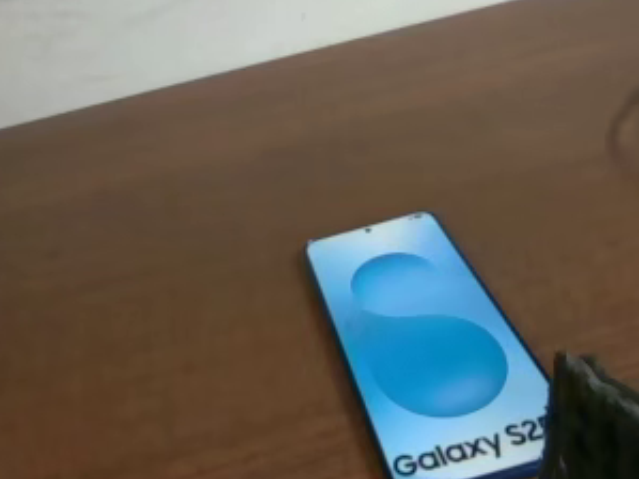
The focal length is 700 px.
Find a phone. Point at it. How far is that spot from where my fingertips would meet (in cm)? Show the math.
Where the fingertips would meet: at (223, 395), depth ~ 9.5 cm
Phone: at (449, 379), depth ~ 29.1 cm
Forward = object depth - fingertip depth = 29.1 - 9.5 = 19.6 cm
Right of the fingertips ~ 9.3 cm
Down from the fingertips ~ 6.3 cm
Distance = sqrt(forward**2 + right**2 + down**2) = sqrt(19.6**2 + 9.3**2 + 6.3**2) = 22.6 cm
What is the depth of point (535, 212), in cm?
38.1
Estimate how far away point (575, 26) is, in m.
0.566
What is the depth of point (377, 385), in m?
0.297
